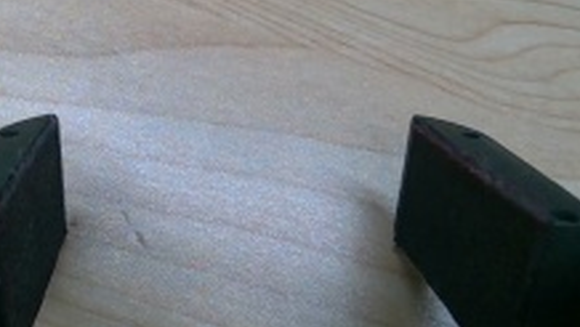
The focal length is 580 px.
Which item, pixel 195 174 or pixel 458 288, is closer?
pixel 458 288

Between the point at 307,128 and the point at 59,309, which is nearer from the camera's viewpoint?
the point at 59,309

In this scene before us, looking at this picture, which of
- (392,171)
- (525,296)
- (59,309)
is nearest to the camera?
(525,296)

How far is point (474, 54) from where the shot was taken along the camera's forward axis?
0.136 meters

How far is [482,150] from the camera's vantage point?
85 millimetres

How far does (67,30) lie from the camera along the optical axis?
12.1cm

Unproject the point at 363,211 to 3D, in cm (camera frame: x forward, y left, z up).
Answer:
(11.4, -1.3, -0.9)

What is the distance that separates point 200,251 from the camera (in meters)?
0.105

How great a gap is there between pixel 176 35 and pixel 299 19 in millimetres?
28

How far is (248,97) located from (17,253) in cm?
6.4

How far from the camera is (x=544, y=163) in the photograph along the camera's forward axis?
0.126 m

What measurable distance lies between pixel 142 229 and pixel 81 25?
5.0 centimetres

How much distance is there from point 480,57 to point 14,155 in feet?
0.336

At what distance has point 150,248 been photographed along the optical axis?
0.103 metres

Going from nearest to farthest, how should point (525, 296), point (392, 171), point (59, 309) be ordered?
point (525, 296) < point (59, 309) < point (392, 171)

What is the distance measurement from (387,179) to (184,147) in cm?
4.0

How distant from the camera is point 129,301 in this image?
0.099 meters

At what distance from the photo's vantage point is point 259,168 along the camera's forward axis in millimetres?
114

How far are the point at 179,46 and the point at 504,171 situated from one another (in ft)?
0.237

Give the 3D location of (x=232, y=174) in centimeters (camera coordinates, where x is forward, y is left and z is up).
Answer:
(11.3, 1.1, -0.2)

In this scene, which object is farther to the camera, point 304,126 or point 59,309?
point 304,126

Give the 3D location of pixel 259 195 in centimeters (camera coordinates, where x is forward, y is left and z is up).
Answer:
(11.2, 0.6, -0.6)

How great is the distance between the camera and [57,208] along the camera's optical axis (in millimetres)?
88
